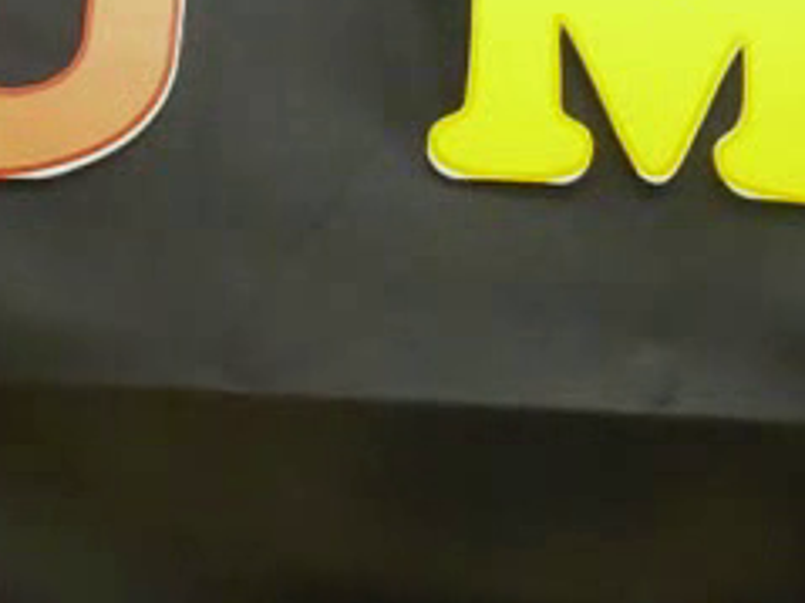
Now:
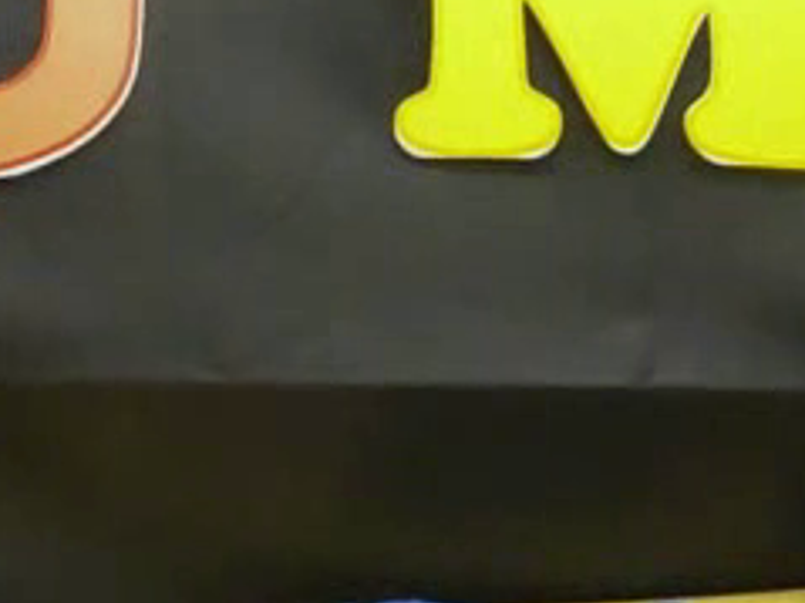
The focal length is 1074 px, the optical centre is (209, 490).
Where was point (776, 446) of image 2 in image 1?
[790, 475]
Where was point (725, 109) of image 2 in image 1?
[755, 142]
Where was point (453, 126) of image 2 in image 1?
[486, 147]
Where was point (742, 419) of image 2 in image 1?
[758, 448]
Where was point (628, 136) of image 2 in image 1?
[657, 165]
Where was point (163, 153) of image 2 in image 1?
[196, 160]
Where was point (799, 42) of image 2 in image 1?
out of view
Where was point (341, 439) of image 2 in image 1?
[360, 453]
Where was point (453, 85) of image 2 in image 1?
[488, 107]
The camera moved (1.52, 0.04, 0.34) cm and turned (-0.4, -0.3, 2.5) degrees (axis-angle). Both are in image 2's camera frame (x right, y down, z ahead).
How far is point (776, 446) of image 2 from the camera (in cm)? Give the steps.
Same point in image 1: (790, 475)
Lens distortion: too large to triangulate
Estimated depth ≈ 66.4 cm
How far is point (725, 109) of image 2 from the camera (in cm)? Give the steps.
Same point in image 1: (755, 142)
Lens distortion: too large to triangulate
Estimated depth ≈ 61.9 cm
